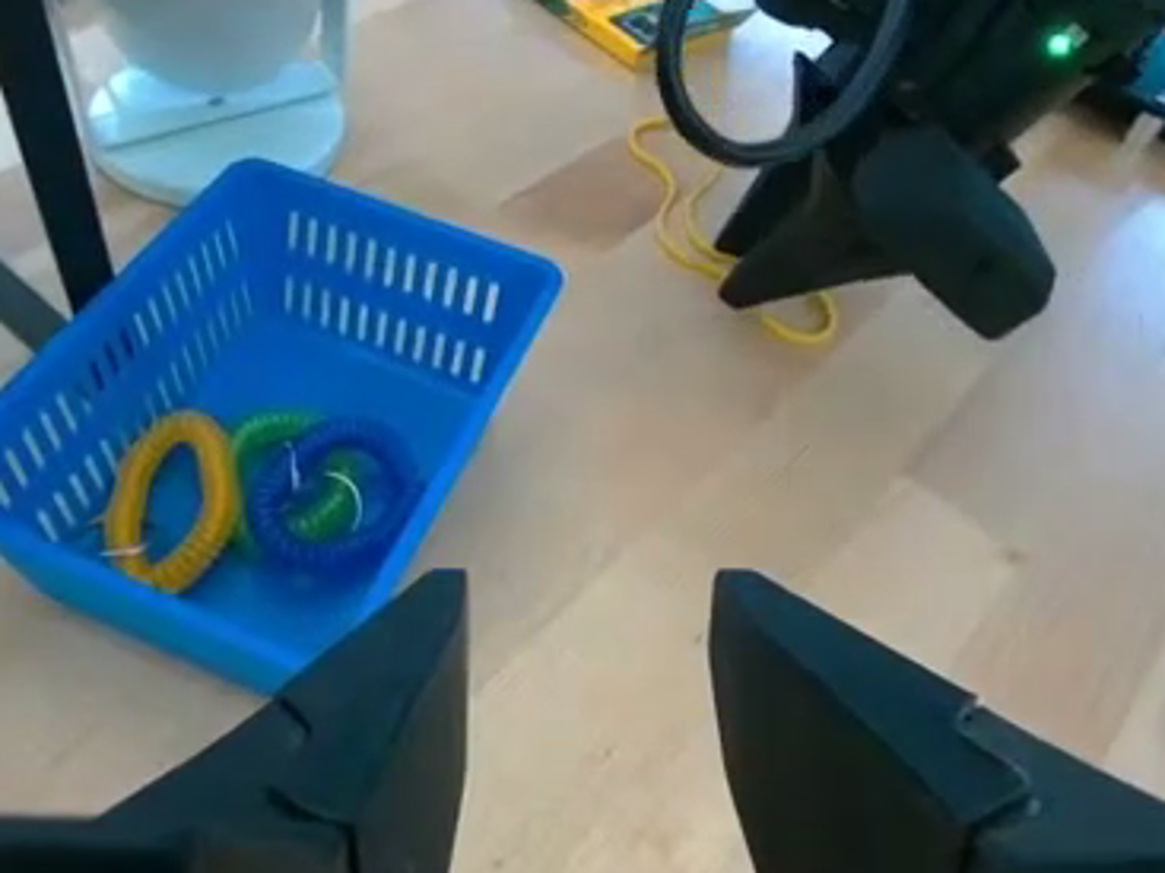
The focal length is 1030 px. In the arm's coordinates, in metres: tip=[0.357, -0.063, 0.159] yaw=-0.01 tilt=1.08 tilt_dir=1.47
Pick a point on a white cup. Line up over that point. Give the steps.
White cup: at (220, 1)
Where the gripper would land: below the image
Offset right in the image ≈ -0.090 m
Offset up in the image ≈ 0.276 m
Image right, in the arm's axes = (cos(yaw), sin(yaw)) = (cos(-0.01), sin(-0.01)) = (1.000, -0.010)
Image up, in the arm's axes = (-sin(yaw), cos(yaw)) = (0.010, 1.000)
Move = offset right × image right + offset up × image up = -0.090 × (1.000, -0.010) + 0.276 × (0.010, 1.000) = (-0.087, 0.277) m
New position = tip + move = (0.357, -0.063) + (-0.087, 0.277) = (0.270, 0.214) m
Length of the move = √((-0.087)² + 0.277²) = 0.290 m
Lined up already (within 0.02 m)? 0.290 ≥ 0.02, so no
